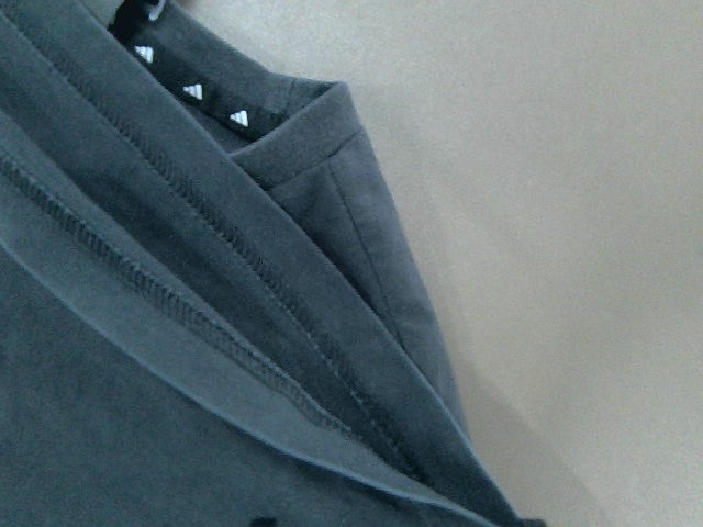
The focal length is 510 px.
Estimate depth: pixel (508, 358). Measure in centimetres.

16.3 centimetres

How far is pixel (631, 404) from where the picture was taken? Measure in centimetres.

16.0 centimetres

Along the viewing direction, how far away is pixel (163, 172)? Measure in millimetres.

158 millimetres

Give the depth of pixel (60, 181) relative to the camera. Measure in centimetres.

16.0 centimetres

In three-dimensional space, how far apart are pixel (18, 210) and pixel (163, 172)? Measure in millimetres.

45 millimetres

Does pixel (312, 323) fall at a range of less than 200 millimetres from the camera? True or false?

True

